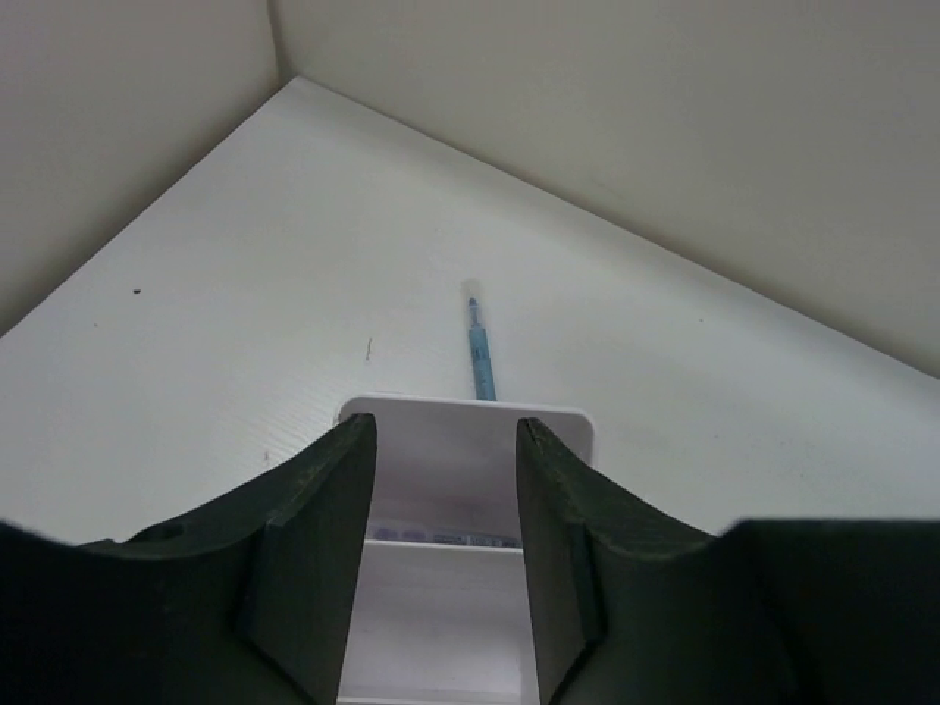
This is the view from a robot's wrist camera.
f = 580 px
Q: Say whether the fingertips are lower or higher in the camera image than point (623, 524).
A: Higher.
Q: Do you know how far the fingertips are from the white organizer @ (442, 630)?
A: 18.4 cm.
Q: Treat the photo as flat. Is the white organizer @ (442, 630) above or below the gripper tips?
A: Below.
